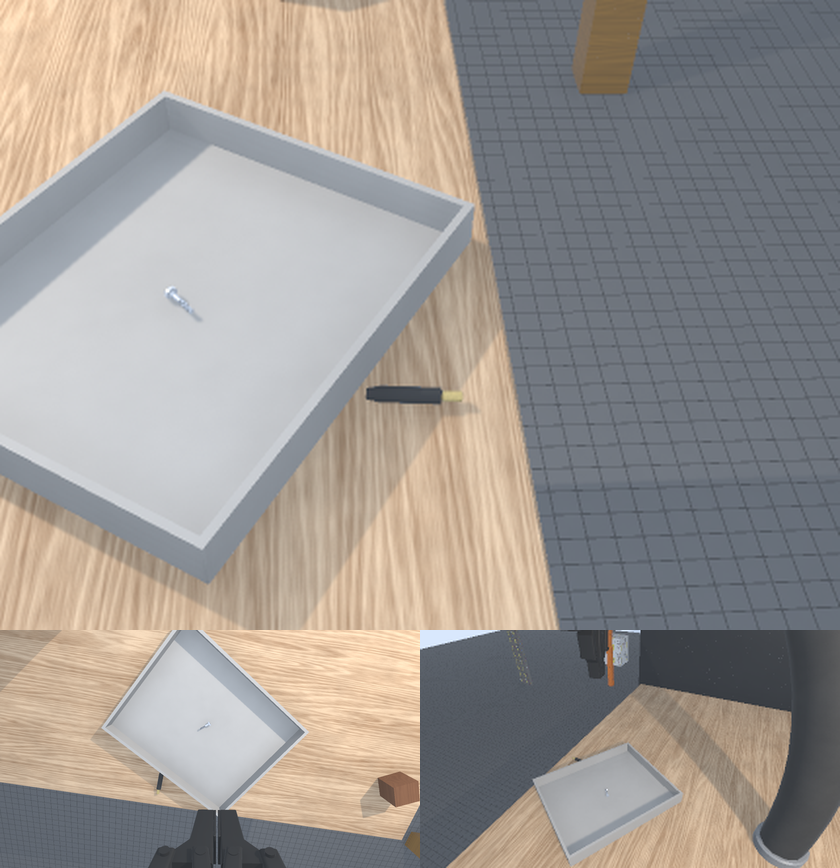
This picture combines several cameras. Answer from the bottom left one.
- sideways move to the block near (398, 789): 31.6 cm to the right
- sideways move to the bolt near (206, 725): 1.8 cm to the left
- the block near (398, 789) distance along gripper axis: 25.1 cm
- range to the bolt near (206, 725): 39.8 cm
